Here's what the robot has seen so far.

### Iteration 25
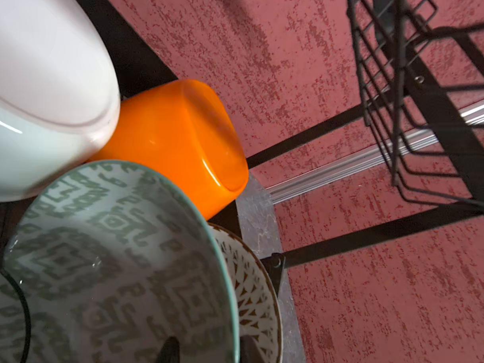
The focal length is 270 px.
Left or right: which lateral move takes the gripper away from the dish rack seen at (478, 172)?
left

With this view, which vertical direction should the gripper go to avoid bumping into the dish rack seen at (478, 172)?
down


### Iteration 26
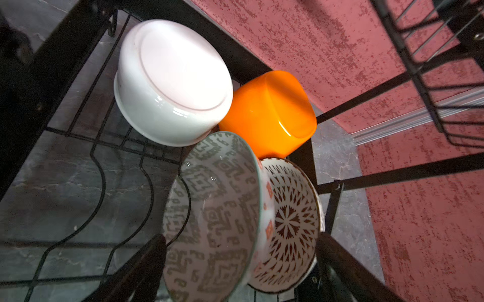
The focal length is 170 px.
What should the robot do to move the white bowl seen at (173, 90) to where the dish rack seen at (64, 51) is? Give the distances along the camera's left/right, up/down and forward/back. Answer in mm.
69 to the left, 20 up, 19 back

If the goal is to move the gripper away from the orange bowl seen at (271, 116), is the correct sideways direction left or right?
left

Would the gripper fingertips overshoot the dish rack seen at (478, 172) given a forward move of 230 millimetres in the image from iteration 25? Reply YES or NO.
YES

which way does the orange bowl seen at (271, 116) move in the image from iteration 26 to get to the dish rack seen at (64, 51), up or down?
up

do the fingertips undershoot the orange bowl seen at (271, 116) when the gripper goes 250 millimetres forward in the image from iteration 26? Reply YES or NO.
NO

